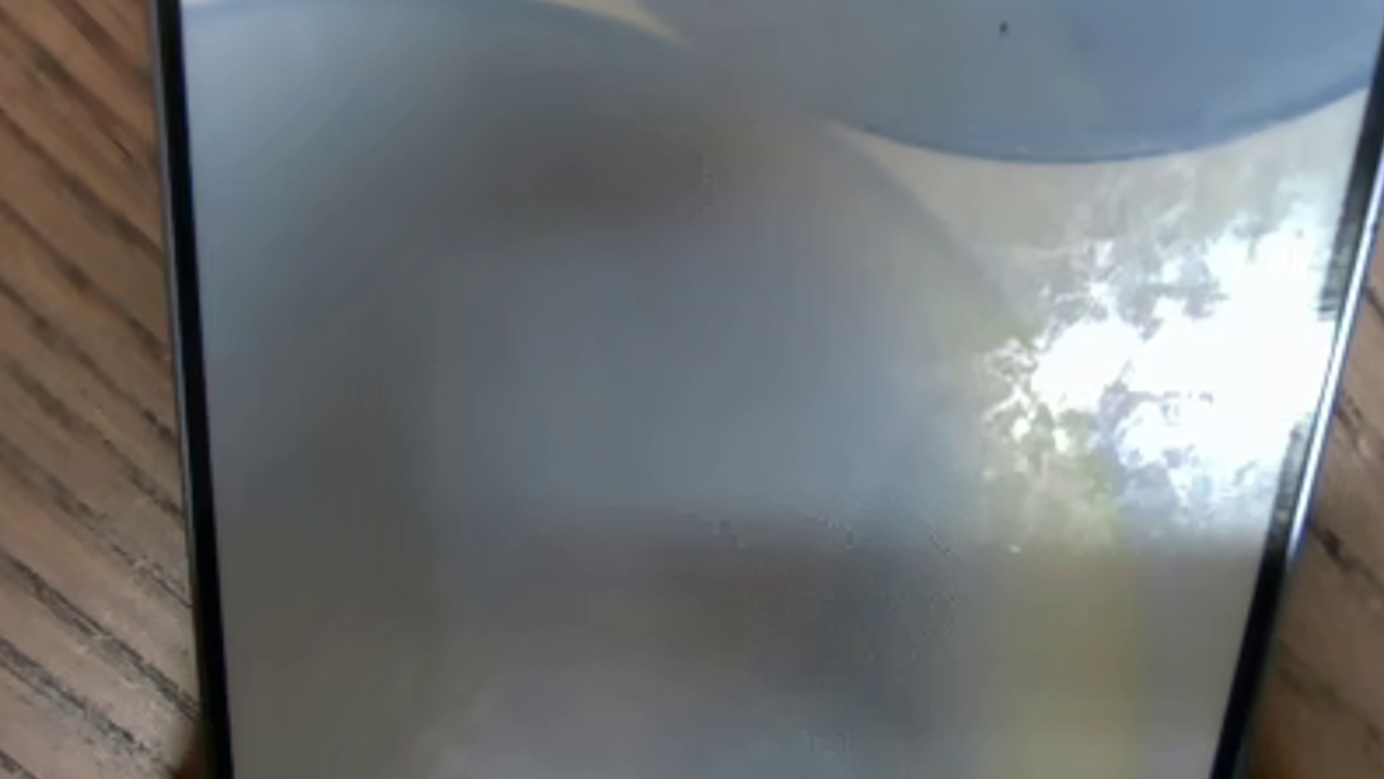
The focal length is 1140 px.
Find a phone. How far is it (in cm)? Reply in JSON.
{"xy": [767, 221], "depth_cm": 7.7}
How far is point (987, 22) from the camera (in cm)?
7.3
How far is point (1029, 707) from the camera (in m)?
0.09
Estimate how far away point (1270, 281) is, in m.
0.08
